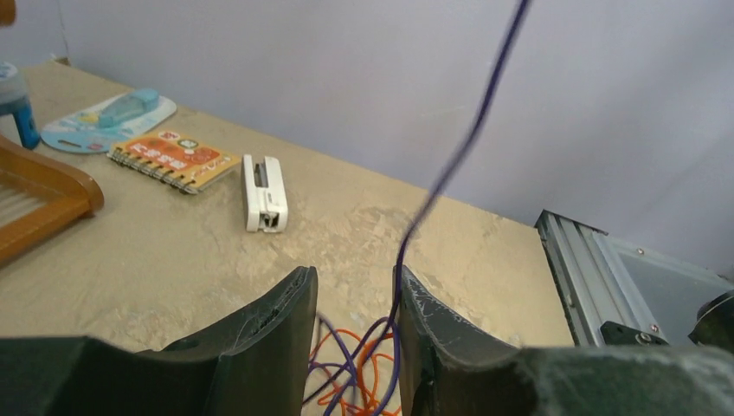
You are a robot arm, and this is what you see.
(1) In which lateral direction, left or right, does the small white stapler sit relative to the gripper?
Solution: Left.
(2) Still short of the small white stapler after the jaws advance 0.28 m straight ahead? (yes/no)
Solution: No.
